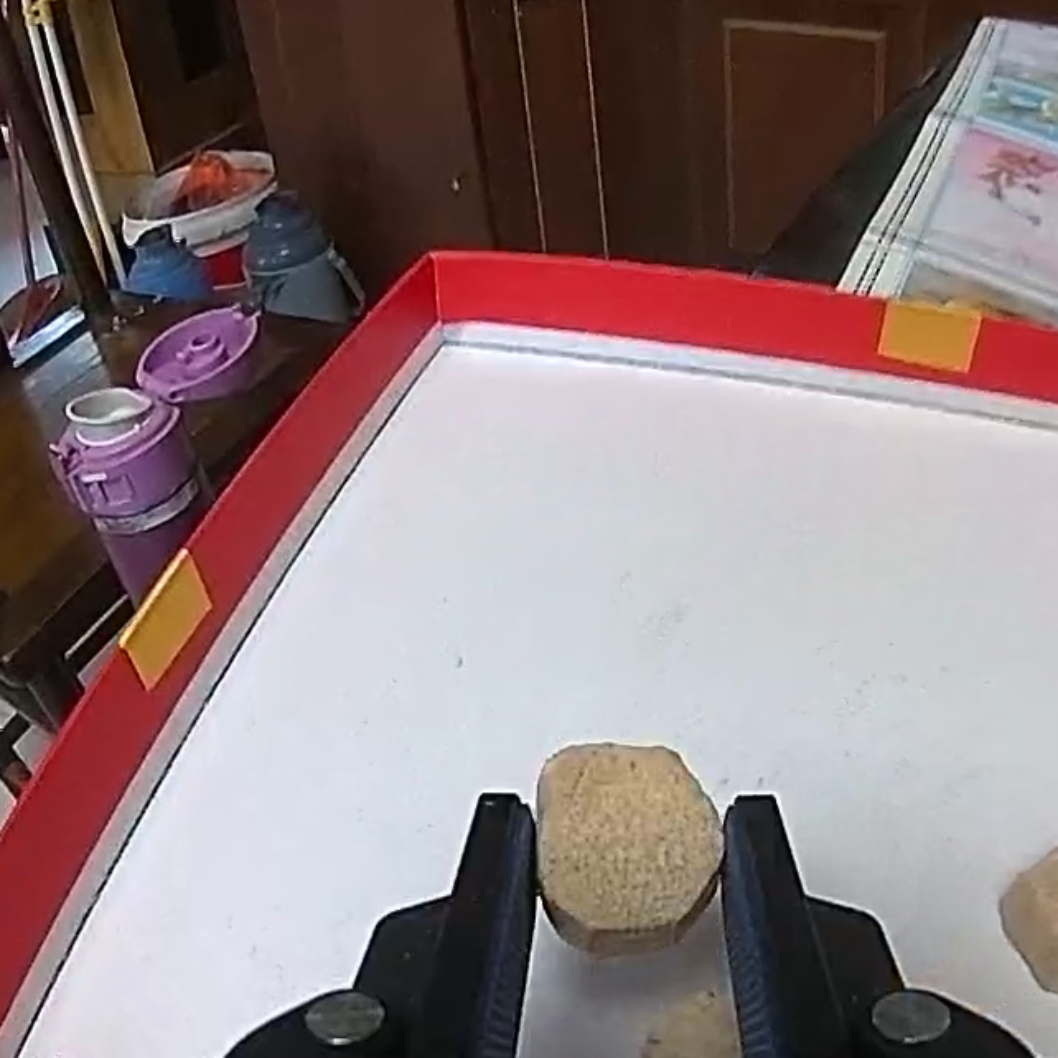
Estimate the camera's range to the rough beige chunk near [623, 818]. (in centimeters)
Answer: 11.6 centimeters.
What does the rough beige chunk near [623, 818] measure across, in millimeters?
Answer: 21 millimeters.
